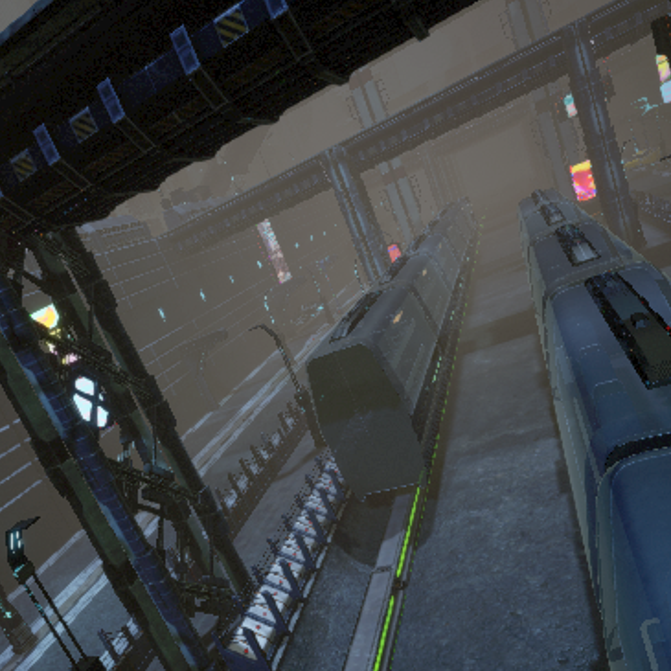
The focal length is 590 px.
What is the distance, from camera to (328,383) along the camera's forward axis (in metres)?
17.5

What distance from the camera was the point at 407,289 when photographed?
2472 centimetres

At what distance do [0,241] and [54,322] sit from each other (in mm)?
2246

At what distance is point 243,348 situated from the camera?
47328 mm

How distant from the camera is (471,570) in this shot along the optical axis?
48.3 ft

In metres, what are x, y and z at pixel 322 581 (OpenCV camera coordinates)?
(-0.36, 6.62, 15.00)

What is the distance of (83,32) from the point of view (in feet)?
29.9

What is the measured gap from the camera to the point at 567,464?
1816 cm

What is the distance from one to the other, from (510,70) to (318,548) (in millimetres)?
28701

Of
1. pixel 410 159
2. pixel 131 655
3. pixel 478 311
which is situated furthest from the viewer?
pixel 410 159

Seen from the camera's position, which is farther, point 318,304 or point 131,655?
point 318,304

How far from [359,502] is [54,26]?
49.5 ft

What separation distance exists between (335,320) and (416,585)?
4066cm

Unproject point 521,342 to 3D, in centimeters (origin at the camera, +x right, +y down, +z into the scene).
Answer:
(923, 63, 3125)

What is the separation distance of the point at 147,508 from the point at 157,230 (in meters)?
69.6

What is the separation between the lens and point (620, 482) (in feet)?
21.2

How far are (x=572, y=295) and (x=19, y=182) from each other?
37.7 feet

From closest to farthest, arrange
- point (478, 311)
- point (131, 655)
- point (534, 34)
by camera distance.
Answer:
point (131, 655) → point (478, 311) → point (534, 34)

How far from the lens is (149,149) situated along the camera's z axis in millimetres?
9196

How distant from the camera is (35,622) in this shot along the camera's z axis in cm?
1820

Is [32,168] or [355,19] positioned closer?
[355,19]

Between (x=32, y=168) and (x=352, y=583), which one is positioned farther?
(x=352, y=583)

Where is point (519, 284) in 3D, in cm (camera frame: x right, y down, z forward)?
(1280, -327, 4447)
